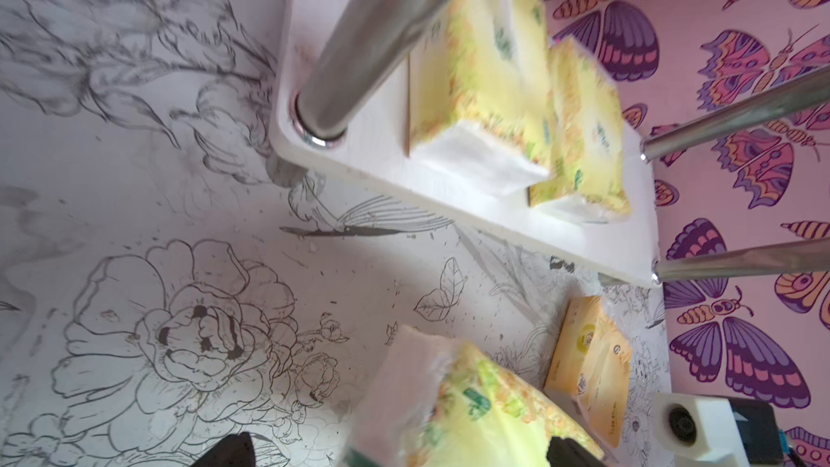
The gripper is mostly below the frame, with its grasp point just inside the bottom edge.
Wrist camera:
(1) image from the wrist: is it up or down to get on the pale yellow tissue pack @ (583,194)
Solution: up
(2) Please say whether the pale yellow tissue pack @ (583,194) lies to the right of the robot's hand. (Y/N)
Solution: Y
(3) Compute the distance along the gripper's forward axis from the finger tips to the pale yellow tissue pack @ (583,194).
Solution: 168 mm
